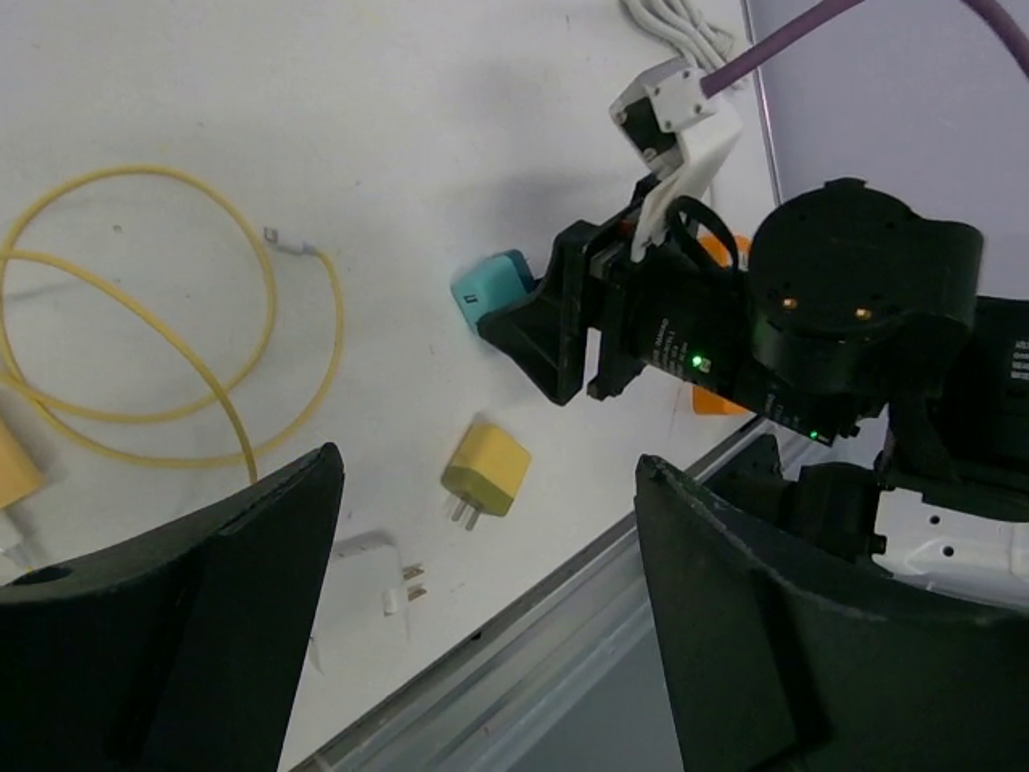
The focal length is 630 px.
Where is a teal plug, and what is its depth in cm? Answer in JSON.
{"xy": [499, 282], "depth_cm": 38.2}
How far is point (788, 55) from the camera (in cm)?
66.9
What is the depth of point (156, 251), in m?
0.285
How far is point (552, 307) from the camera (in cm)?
32.4
